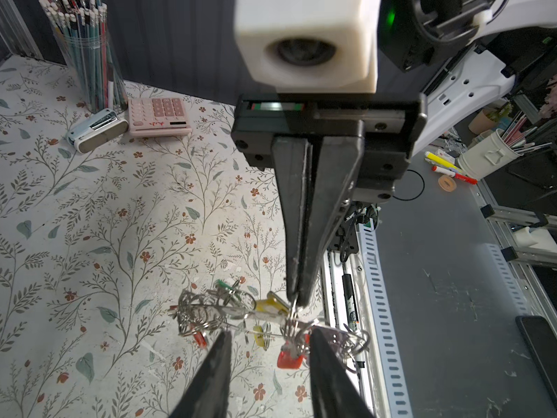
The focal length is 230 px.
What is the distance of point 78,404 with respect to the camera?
279 millimetres

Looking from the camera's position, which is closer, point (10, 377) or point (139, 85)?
point (10, 377)

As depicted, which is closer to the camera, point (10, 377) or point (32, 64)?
point (10, 377)

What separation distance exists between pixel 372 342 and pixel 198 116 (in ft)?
1.914

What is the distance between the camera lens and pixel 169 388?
1.024ft

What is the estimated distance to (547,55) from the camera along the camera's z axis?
288 millimetres

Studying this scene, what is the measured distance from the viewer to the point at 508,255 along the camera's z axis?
620 millimetres

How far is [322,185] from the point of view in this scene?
0.375 ft

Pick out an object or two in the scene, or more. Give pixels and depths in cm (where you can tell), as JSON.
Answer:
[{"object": "stapler", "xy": [97, 130], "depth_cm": 44.3}, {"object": "red-tagged key", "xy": [288, 361]}]

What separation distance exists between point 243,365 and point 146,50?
26.48 inches

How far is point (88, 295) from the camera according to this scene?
0.335 meters

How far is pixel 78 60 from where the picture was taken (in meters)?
0.407

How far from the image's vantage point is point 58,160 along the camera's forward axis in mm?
420

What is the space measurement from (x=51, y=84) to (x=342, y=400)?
29.17 inches

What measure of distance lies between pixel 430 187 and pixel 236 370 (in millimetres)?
652

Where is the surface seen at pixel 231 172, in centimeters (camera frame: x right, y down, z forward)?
(-10.5, -7.4, 51.4)

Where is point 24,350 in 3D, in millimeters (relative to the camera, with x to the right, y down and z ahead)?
(-328, 170, 287)

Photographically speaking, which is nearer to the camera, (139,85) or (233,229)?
(233,229)
